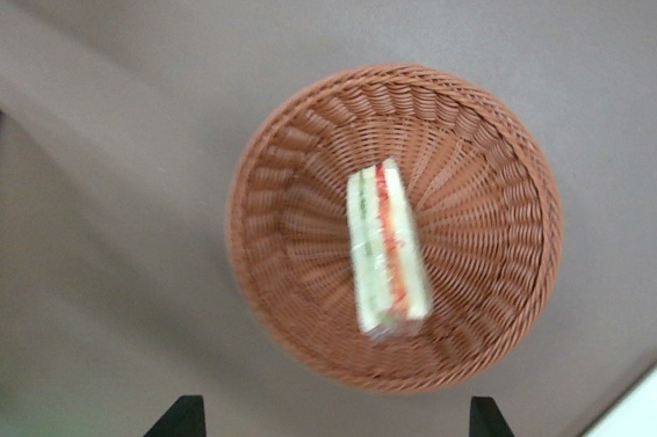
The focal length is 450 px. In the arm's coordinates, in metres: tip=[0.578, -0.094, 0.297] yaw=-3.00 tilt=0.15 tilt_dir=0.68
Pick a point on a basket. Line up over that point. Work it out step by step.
Basket: pixel (488, 183)
Where the gripper would land: (389, 266)
Offset right in the image ≈ 0.082 m
Offset up in the image ≈ 0.056 m
Image right, in the arm's axes = (cos(yaw), sin(yaw)) = (cos(-3.00), sin(-3.00)) = (-0.990, -0.141)
Image up, in the arm's axes = (-sin(yaw), cos(yaw)) = (0.141, -0.990)
Move = offset right · image right + offset up · image up = 0.082 · (-0.990, -0.141) + 0.056 · (0.141, -0.990) = (-0.073, -0.067) m
Goal = tip + move = (0.578, -0.094) + (-0.073, -0.067) = (0.505, -0.161) m
Length of the move = √((-0.073)² + (-0.067)²) = 0.099 m
Already lined up (within 0.02 m)? 0.099 ≥ 0.02, so no
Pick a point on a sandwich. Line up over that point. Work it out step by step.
Sandwich: pixel (385, 250)
Where the gripper would land: (389, 266)
Offset right in the image ≈ -0.004 m
Offset up in the image ≈ 0.011 m
Image right, in the arm's axes = (cos(yaw), sin(yaw)) = (cos(-3.00), sin(-3.00)) = (-0.990, -0.141)
Image up, in the arm's axes = (-sin(yaw), cos(yaw)) = (0.141, -0.990)
Move = offset right · image right + offset up · image up = -0.004 · (-0.990, -0.141) + 0.011 · (0.141, -0.990) = (0.006, -0.010) m
Goal = tip + move = (0.578, -0.094) + (0.006, -0.010) = (0.584, -0.104) m
Length of the move = √(0.006² + (-0.010)²) = 0.012 m
Already lined up (within 0.02 m)? 0.012 < 0.02, so yes
